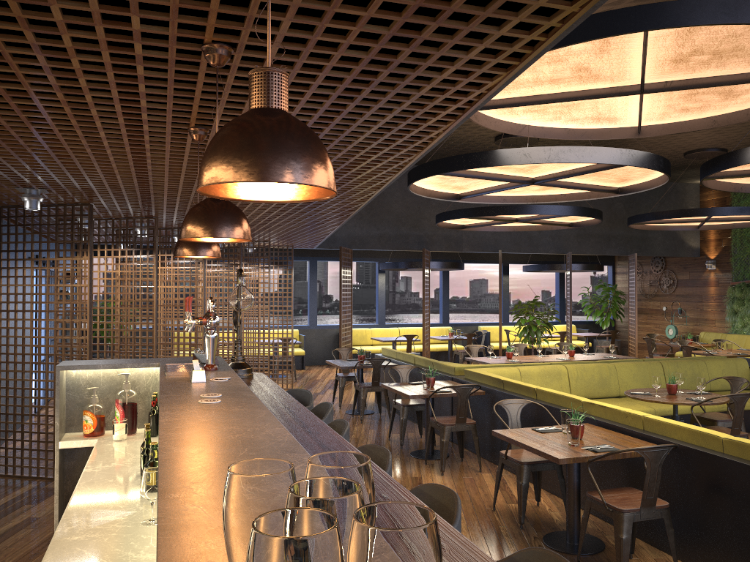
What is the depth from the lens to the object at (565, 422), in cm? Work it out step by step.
Edges: (566, 408), (566, 433)
Actual span across the view ≈ 19.0 cm
Span in pixels = 433 - 408 = 25 px
Focal length ≈ 650 px
Depth = focal length × actual span / span in pixels = 650 × 19.0 / 25 = 494.0 cm
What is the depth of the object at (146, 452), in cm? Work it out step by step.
Edges: (145, 424), (143, 471)
Actual span across the view ≈ 22.5 cm
Span in pixels = √((145 - 143)² + (471 - 424)²) = 47 px
Depth = focal length × actual span / span in pixels = 650 × 22.5 / 47 = 311.2 cm
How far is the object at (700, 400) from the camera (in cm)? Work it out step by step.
Edges: (687, 399), (712, 398)
Actual span across the view ≈ 25.3 cm
Span in pixels = √((712 - 687)² + (399 - 398)²) = 25 px
Depth = focal length × actual span / span in pixels = 650 × 25.3 / 25 = 657.8 cm
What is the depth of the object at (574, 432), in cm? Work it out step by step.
Edges: (575, 420), (571, 446)
Actual span across the view ≈ 17.9 cm
Span in pixels = √((575 - 571)² + (446 - 420)²) = 26 px
Depth = focal length × actual span / span in pixels = 650 × 17.9 / 26 = 447.5 cm
